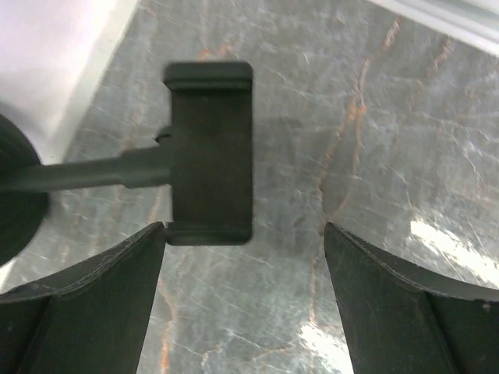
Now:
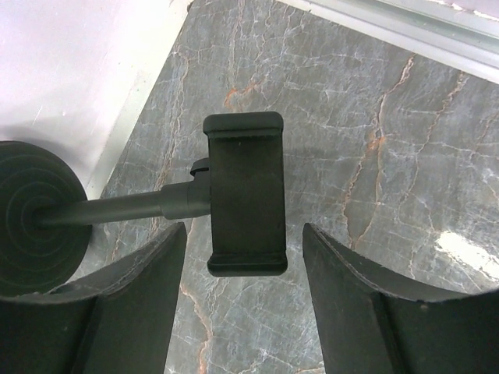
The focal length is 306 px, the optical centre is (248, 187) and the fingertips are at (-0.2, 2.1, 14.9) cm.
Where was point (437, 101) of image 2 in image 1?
[421, 69]
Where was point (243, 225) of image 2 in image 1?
[207, 191]
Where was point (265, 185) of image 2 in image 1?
[232, 145]
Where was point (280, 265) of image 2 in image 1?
[244, 234]
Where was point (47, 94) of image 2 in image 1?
out of view
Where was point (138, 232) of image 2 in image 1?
[99, 205]
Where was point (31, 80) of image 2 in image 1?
out of view
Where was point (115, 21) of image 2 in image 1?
out of view
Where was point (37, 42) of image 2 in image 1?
out of view
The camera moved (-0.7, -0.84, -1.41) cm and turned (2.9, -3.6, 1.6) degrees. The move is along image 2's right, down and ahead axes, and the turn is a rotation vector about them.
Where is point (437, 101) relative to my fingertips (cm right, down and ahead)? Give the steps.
Match in image 1: (421, 69)
Lens distortion: small
Without the rotation = (421, 69) rotated by (-2.9, 3.6, -1.6) degrees = (440, 77)
Parallax in y = 77 - 101 = -24 px
Pixels from centre = 77 - 187 = -110 px
Depth = (focal length · move down - pixels from centre · move ahead) / parallax = (306 · (-0.84) - (-110) · (-1.41)) / (-24) = (-257.04 - 155.1) / (-24) = -412.14 / (-24) = 17.2 cm
Right of the camera ≈ 10.8 cm
Down from the camera ≈ -4.9 cm
From the fingertips = (right, down, depth) - fingertips = (10.8, -4.9, 17.2) - (-0.2, 2.1, 14.9) = (11.0, -7.0, 2.3) cm
Between the fingers? no
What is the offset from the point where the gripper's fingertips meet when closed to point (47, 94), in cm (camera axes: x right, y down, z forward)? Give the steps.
Match in image 1: out of view, so can't triangulate
Depth ≈ 21.7 cm
Right of the camera ≈ -14.5 cm
Down from the camera ≈ -6.7 cm
From the fingertips = (right, down, depth) - fingertips = (-14.5, -6.7, 21.7) - (-0.2, 2.1, 14.9) = (-14.3, -8.8, 6.8) cm
Between the fingers? no
